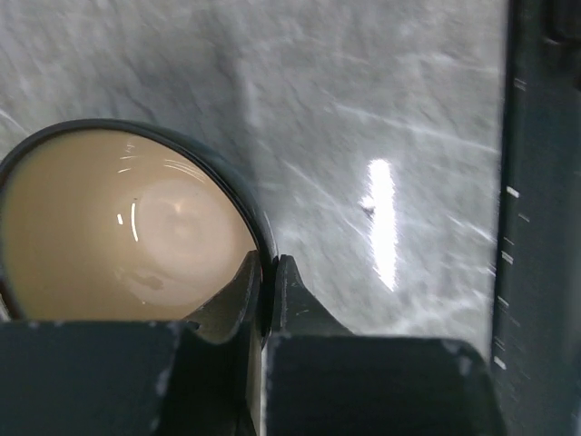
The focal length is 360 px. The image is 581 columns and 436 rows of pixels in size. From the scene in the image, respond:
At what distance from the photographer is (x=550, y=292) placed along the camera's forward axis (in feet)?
0.725

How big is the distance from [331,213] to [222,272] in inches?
2.74

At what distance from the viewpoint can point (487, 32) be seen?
6.85 inches

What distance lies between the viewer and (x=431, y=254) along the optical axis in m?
0.214

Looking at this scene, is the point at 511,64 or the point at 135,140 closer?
the point at 135,140

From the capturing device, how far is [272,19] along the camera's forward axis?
17.2cm

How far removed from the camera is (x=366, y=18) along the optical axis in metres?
0.172

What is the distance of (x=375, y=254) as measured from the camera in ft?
0.701

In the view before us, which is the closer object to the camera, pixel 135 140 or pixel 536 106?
pixel 135 140

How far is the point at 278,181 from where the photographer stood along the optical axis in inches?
7.81

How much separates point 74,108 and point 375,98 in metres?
0.157

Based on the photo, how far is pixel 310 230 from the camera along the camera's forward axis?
208 millimetres

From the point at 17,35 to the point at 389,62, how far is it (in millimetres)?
185

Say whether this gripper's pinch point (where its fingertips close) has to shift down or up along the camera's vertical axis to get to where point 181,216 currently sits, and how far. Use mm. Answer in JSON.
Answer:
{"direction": "up", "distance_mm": 20}

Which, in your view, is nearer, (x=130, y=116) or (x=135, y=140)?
(x=135, y=140)

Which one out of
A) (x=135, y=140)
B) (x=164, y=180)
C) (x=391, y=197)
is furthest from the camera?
(x=391, y=197)

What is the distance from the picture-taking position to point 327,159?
7.66 inches

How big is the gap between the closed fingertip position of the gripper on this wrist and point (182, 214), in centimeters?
6.3

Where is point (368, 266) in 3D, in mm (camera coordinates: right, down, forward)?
(48, 28, 216)

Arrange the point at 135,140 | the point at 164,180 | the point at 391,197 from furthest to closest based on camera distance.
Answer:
the point at 391,197 > the point at 164,180 > the point at 135,140

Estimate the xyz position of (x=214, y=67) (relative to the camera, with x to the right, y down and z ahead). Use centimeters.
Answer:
(-3.8, -7.7, 17.9)

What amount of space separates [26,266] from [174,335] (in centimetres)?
15.0

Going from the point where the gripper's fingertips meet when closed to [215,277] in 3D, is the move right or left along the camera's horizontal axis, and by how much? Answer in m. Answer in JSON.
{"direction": "left", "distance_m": 0.034}

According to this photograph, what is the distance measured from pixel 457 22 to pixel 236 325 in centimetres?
18.0

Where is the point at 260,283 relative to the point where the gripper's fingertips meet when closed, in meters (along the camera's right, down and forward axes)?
(-0.003, 0.002, -0.042)

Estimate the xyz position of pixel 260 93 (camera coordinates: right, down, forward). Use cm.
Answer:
(-1.5, -6.6, 18.3)

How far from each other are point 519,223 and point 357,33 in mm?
142
